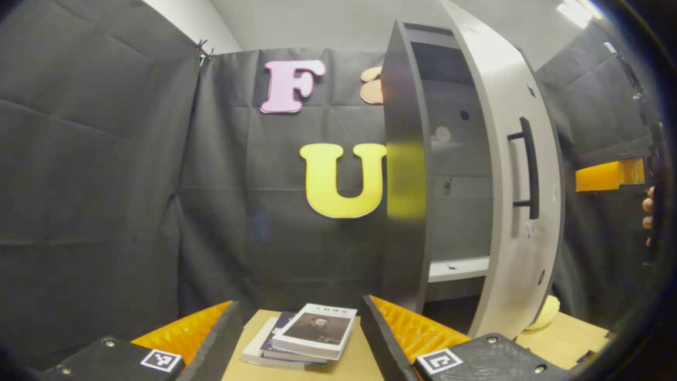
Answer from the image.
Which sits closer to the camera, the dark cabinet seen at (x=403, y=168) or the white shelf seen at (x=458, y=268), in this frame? the white shelf
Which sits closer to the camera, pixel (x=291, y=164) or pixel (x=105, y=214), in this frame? pixel (x=105, y=214)
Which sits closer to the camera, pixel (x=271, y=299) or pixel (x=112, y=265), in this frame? pixel (x=112, y=265)
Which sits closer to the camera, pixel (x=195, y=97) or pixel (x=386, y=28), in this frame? pixel (x=195, y=97)
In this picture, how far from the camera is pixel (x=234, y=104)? around 991 mm
